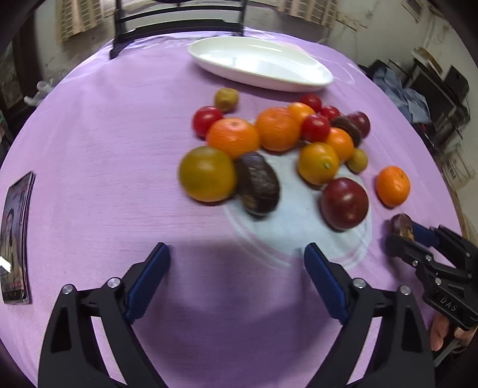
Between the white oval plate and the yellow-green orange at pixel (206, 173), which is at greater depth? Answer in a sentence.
The white oval plate is further away.
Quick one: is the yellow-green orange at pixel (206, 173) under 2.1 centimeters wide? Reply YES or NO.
NO
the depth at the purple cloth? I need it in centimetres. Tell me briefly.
Around 10.0 centimeters.
